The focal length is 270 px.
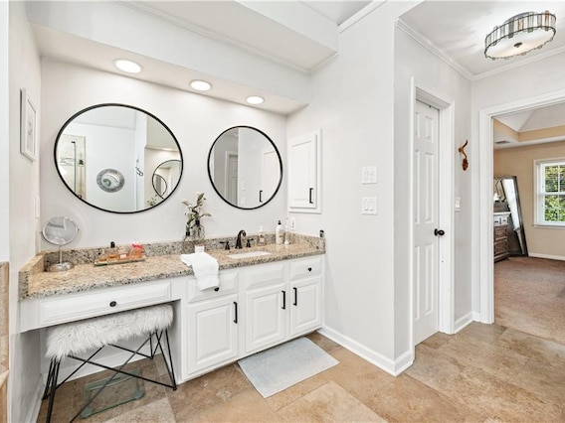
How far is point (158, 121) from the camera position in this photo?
2.21 m

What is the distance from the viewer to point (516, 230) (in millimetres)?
6076

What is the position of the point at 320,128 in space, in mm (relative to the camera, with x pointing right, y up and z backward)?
(359, 781, -2530)

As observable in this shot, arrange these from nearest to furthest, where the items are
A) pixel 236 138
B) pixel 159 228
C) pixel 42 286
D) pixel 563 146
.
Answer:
pixel 42 286, pixel 159 228, pixel 236 138, pixel 563 146

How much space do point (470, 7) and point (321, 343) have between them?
2757mm

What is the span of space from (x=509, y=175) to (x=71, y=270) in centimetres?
805

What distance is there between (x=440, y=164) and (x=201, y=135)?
2220mm

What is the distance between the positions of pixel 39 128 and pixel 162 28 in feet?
3.51

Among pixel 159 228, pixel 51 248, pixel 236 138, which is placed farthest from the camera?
pixel 236 138

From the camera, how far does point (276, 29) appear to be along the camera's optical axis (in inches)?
78.8

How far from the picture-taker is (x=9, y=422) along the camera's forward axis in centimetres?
115

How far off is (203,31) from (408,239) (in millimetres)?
2198

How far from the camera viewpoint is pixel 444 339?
244 cm

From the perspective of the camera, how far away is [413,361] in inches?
81.8

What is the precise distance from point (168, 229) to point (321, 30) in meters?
2.09

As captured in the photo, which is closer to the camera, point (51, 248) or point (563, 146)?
point (51, 248)

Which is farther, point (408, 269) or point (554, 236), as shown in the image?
point (554, 236)

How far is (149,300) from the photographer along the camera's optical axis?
1.64 metres

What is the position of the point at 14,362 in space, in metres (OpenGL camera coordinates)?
(-1.24, -0.70, -1.23)

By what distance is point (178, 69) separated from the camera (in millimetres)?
1973

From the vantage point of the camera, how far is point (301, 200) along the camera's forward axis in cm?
272

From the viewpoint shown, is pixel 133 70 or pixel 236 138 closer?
pixel 133 70

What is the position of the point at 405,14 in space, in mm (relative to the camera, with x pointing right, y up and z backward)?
(851, 1368, -1871)
